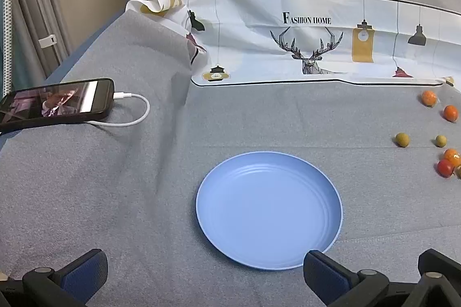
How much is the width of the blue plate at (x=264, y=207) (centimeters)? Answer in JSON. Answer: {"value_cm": 20.0}
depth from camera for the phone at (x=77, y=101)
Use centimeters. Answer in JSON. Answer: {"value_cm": 33.3}
